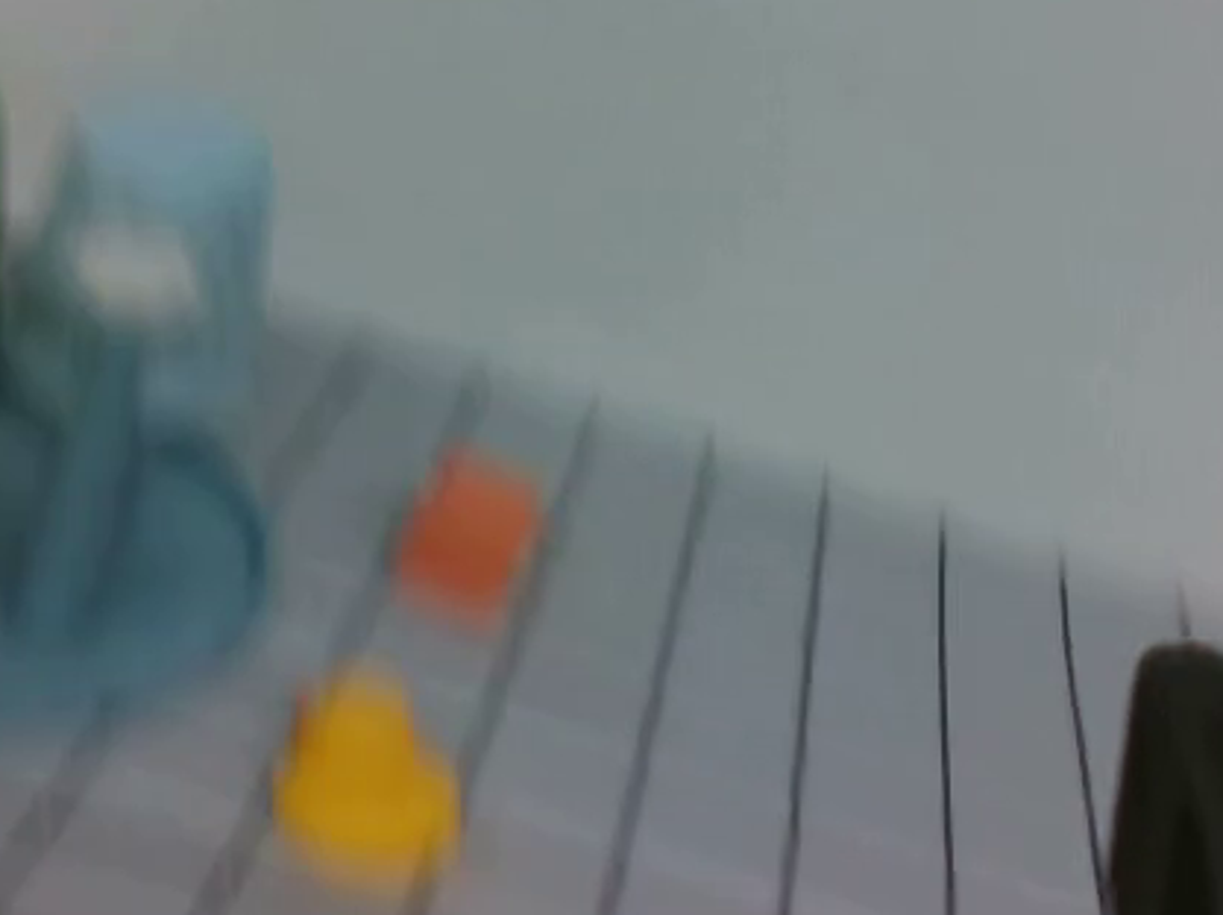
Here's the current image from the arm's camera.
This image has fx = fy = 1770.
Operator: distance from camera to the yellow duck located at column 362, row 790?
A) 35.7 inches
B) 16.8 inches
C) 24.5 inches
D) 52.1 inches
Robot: B
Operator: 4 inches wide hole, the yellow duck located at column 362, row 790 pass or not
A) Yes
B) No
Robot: A
